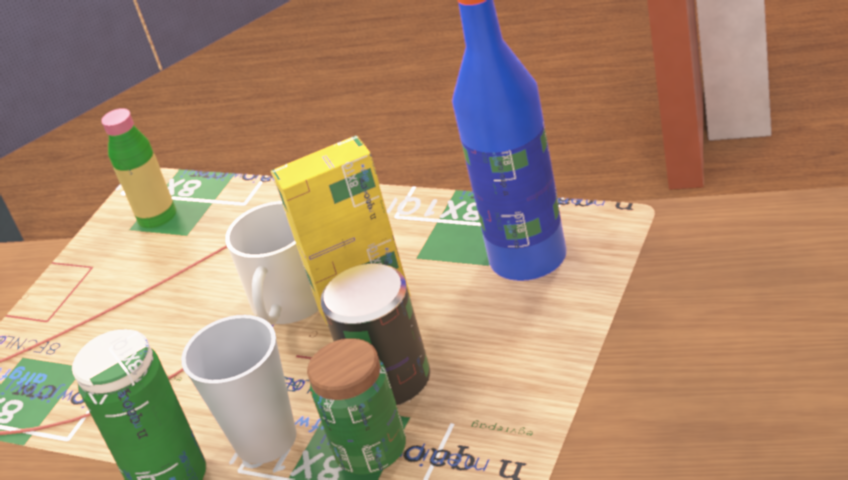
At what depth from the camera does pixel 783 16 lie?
128.69 inches

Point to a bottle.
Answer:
(138, 171)

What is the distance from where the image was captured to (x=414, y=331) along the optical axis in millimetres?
1114

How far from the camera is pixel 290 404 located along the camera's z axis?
3.680ft

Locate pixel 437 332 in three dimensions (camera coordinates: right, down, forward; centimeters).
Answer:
(1.2, 8.5, 120.5)

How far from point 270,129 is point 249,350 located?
227.8 cm

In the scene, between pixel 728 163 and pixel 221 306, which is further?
pixel 728 163

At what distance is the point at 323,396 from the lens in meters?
1.032

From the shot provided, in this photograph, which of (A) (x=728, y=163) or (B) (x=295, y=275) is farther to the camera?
(A) (x=728, y=163)

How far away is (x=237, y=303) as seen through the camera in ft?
4.263

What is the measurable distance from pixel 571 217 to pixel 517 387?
234mm

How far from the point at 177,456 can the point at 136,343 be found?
0.347 ft

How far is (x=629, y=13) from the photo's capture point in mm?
3436

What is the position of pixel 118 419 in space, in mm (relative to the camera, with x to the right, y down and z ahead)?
(-242, 142, 1033)

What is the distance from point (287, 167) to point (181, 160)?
2.229 metres

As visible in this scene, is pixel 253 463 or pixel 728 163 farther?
pixel 728 163

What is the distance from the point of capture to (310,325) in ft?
4.101

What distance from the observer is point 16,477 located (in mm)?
1171
